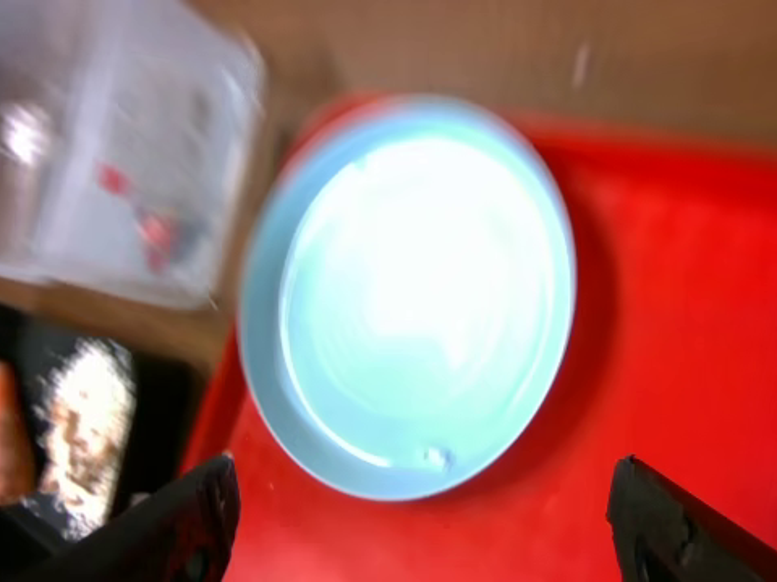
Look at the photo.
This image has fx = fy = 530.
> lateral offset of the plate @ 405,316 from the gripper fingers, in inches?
0.4 in left
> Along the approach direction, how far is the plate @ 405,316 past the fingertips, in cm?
15.9 cm
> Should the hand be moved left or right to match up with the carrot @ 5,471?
Left
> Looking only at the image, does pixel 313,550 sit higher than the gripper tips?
No
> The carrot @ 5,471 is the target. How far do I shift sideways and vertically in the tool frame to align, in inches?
12.2 in left / 8.2 in down
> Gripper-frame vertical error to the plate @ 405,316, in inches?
1.9 in down
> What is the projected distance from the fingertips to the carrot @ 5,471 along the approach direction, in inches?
8.6 in
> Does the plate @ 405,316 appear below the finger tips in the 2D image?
No
